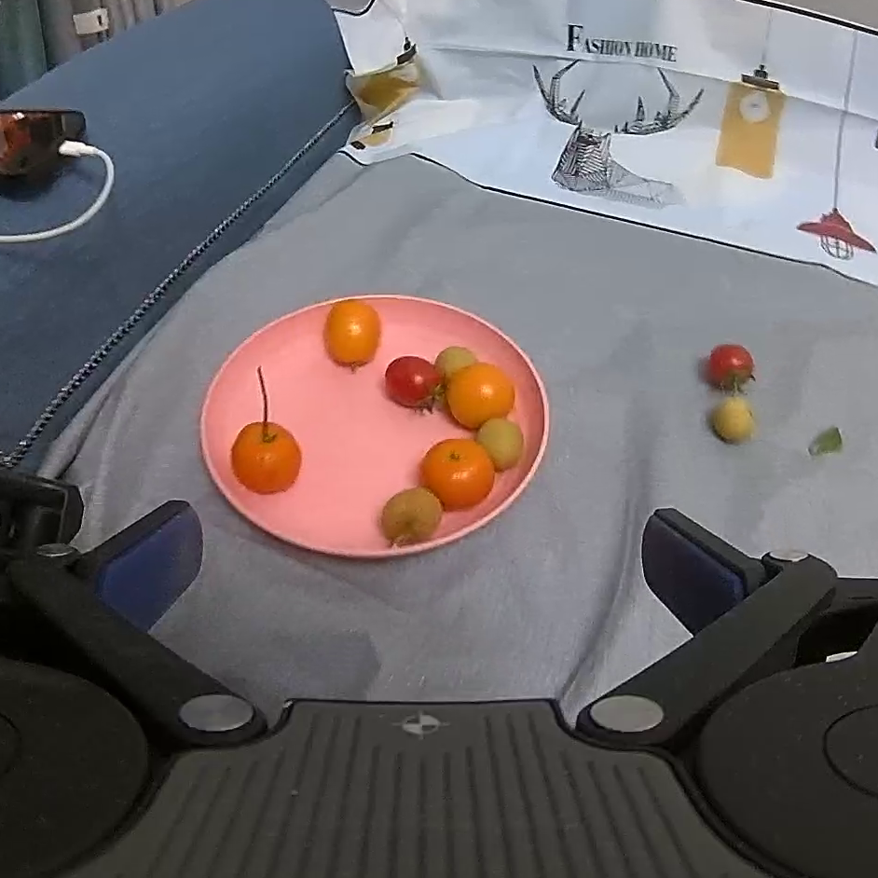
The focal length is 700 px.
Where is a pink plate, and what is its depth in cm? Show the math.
Pixel: (364, 445)
Endpoints: (200, 426), (546, 426)
Size in pixels = 546 − 200 = 346 px
Actual size ≈ 19.6 cm
Depth = focal length × actual size / size in pixels = 700 × 19.6 / 346 = 39.7 cm
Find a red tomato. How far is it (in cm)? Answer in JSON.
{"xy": [733, 368], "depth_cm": 42.2}
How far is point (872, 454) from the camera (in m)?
0.381
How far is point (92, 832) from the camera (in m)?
0.039
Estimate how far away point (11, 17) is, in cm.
72.7
